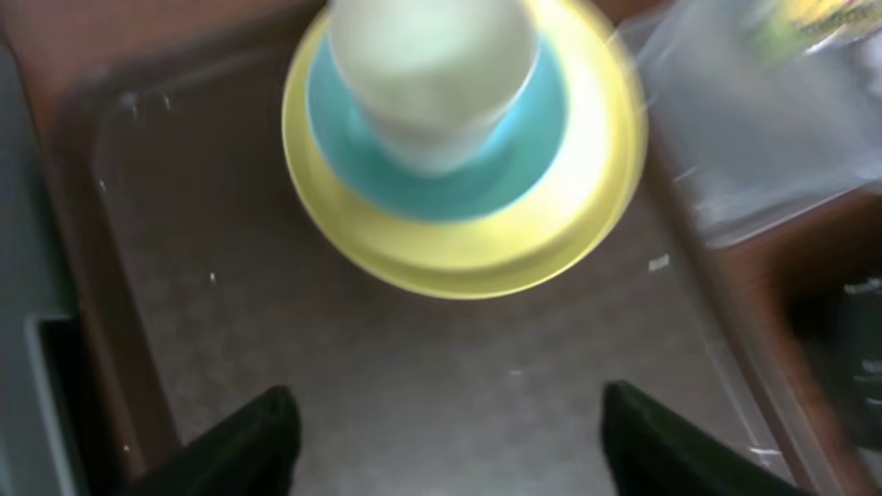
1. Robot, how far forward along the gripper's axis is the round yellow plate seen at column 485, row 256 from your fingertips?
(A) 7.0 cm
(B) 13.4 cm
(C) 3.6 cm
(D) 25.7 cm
B
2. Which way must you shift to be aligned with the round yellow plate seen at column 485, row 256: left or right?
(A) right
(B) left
A
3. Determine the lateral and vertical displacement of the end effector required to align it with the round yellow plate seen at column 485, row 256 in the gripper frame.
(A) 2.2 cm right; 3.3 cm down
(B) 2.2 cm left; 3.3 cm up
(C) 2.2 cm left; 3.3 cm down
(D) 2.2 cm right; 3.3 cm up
A
